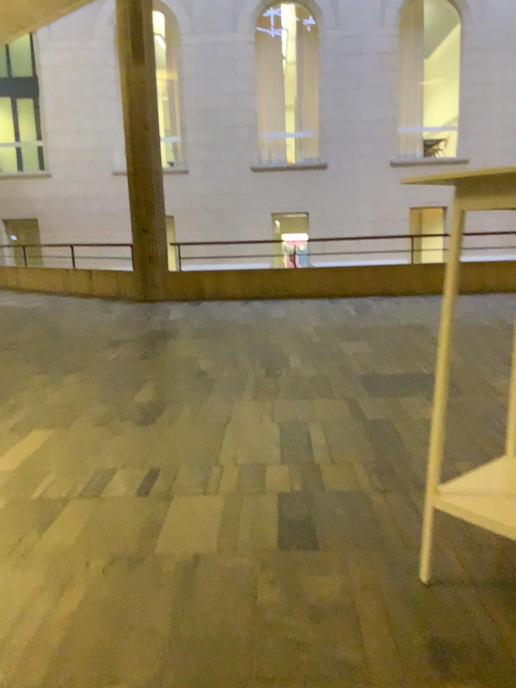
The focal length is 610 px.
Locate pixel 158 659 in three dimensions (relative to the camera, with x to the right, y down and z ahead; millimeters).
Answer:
(-251, 800, 1541)

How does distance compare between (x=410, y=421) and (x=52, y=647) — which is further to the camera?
(x=410, y=421)

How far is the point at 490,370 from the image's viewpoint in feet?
13.6

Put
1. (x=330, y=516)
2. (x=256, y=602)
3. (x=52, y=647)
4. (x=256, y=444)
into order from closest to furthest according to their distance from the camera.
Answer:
(x=52, y=647), (x=256, y=602), (x=330, y=516), (x=256, y=444)

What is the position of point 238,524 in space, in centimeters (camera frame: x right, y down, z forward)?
(-7, 67, 223)

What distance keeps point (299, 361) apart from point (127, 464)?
225 cm

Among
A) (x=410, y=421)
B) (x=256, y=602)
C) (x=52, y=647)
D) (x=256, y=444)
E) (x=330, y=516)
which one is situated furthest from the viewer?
(x=410, y=421)

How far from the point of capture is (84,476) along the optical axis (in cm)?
273

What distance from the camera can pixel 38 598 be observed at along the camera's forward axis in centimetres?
182

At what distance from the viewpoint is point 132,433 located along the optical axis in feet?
10.8

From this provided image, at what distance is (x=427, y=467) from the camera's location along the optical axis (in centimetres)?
175

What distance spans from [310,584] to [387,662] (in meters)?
0.38

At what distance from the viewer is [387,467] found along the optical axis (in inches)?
106

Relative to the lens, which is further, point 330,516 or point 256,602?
point 330,516

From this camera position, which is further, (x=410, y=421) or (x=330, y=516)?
(x=410, y=421)

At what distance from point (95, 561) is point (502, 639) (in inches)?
49.1

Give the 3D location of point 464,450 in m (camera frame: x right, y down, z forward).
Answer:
(0.99, 0.51, 2.90)

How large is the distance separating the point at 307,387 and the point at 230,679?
2682 mm

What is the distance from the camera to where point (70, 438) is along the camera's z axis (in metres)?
3.23

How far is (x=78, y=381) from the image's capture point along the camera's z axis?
447 cm

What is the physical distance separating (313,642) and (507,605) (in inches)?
23.0

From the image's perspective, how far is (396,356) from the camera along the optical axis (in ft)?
16.2

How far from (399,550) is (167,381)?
2.66 m
